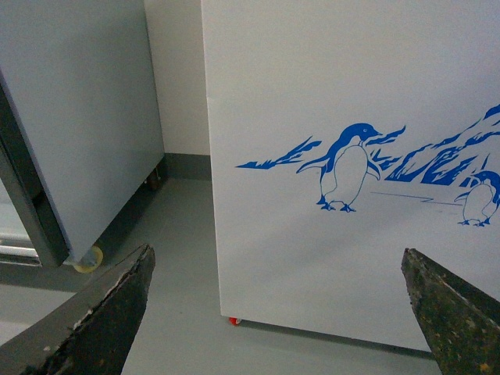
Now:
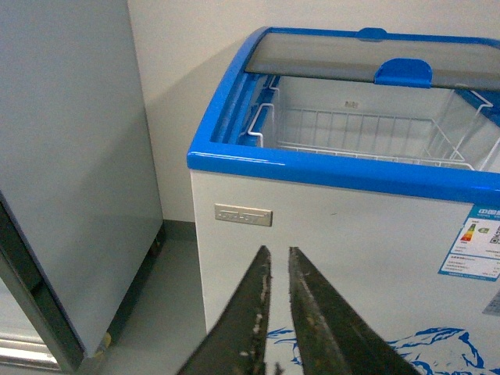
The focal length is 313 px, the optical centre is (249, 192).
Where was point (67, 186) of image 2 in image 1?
[91, 170]
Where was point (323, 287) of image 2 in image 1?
on the gripper
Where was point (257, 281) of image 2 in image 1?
on the gripper
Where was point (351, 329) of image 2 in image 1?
on the gripper
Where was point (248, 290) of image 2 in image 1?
on the gripper
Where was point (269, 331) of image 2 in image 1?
on the gripper
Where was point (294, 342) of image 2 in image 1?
on the gripper
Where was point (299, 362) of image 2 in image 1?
on the gripper
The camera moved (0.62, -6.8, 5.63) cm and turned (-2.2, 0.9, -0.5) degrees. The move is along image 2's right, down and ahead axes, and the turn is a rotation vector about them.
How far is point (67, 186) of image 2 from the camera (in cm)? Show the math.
Same point in image 1: (91, 170)
Lens distortion: small
Corrected for the turn = (91, 170) rotated by (2.2, -0.9, 0.5) degrees = (84, 156)
Shift in y = 156 - 186 = -30 px
Pixels from centre = 156 - 192 = -36 px
Depth = (focal length · move down - pixels from centre · move ahead) / shift = (313 · (-6.8) - (-36) · 5.63) / (-30) = (-2128.4 - (-202.68)) / (-30) = -1925.72 / (-30) = 64.2 cm
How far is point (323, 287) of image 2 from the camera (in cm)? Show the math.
Same point in image 1: it moves with the camera, so can't triangulate
Depth ≈ 7.8 cm
